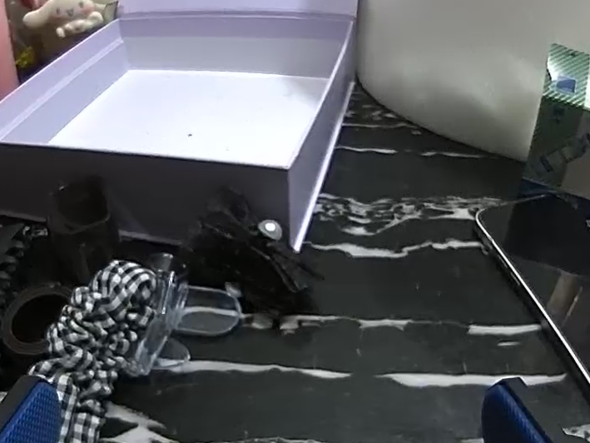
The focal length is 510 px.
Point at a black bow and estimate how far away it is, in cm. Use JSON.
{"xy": [249, 253], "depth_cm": 23.6}
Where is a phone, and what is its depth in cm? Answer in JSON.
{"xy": [581, 295], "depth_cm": 22.9}
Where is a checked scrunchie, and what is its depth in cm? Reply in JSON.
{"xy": [99, 320], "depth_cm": 19.3}
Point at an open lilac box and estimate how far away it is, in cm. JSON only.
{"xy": [157, 128], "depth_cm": 37.9}
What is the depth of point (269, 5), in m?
0.405
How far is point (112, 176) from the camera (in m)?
0.263
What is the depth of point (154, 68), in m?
0.464
